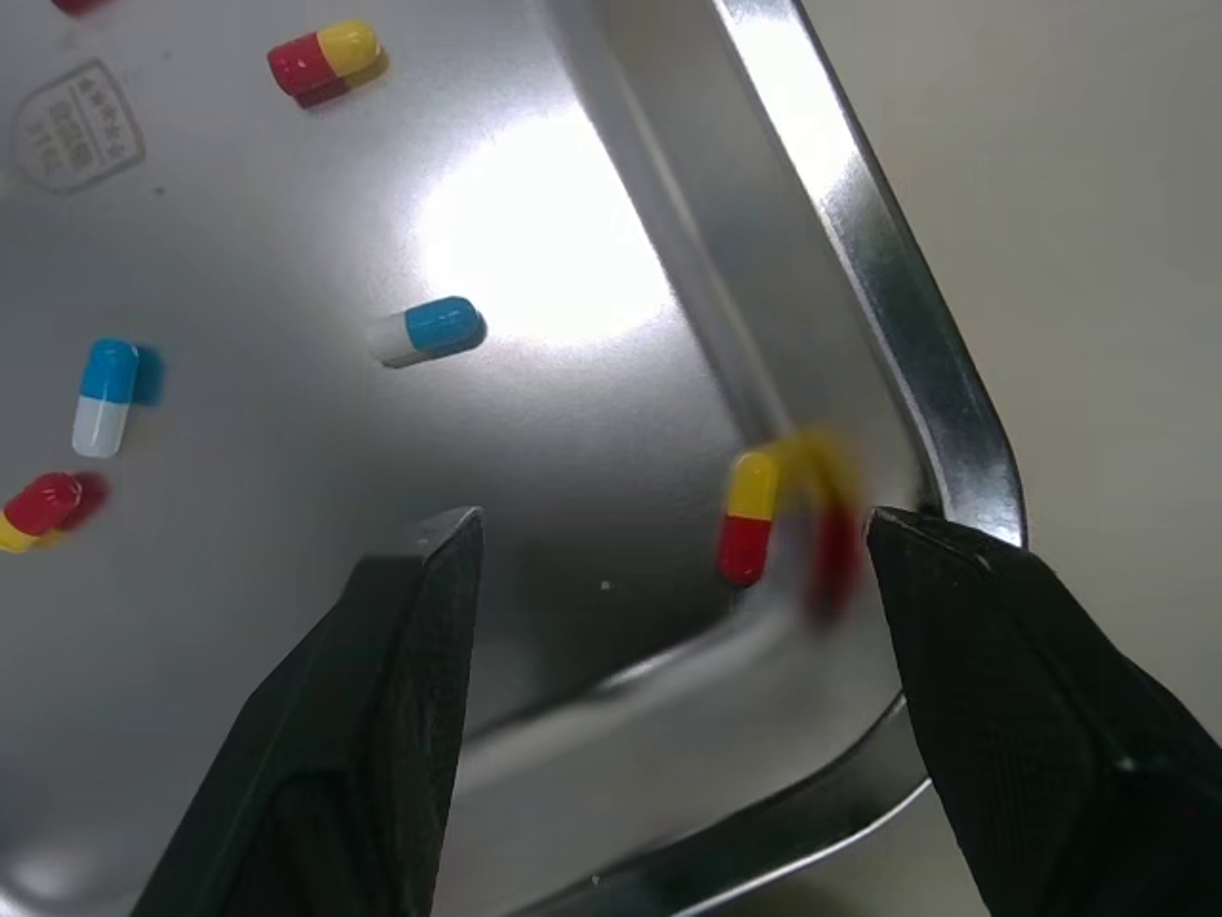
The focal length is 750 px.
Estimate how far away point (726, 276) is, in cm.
12.4
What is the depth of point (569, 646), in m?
0.129
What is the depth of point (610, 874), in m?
0.106
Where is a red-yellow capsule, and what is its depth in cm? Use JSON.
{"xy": [749, 516], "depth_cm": 12.2}
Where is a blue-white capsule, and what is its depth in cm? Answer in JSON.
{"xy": [107, 386], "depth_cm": 12.9}
